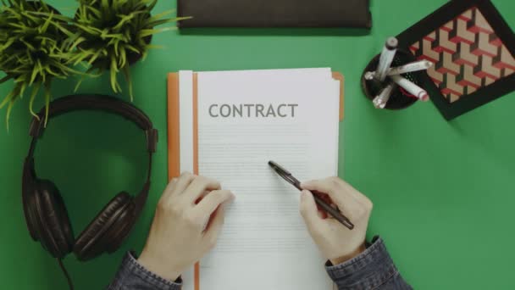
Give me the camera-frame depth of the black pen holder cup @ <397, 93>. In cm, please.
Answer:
64.8
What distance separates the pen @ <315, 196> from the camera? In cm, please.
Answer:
64.5
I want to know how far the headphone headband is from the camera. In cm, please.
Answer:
61.6
